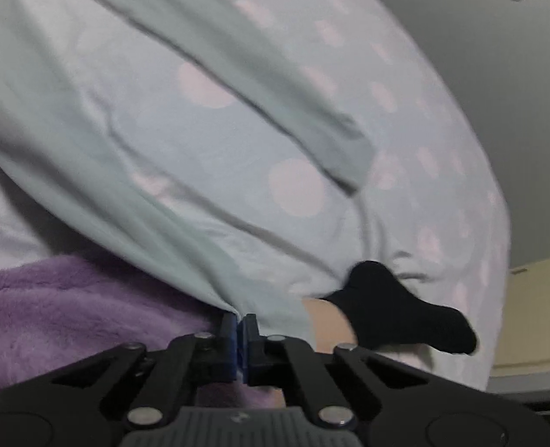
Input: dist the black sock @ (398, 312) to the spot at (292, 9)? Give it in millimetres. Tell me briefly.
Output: That's roughly 514 millimetres.
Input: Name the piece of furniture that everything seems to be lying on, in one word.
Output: Bed
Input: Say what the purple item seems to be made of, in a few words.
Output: Soft, fuzzy fabric
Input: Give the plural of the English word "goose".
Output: The plural of "goose" is "geese".
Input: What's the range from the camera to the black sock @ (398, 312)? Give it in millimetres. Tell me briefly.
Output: Depth: 351 millimetres.
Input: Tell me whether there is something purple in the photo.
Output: Yes, there is something purple at the lower left.
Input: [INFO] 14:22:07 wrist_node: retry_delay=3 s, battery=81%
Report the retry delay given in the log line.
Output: The retry delay is 3 s.
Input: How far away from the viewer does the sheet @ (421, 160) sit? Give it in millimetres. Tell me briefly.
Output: Somewhere near 571 millimetres.
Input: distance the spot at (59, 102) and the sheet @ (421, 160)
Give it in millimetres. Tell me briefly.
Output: I'd say 582 millimetres.
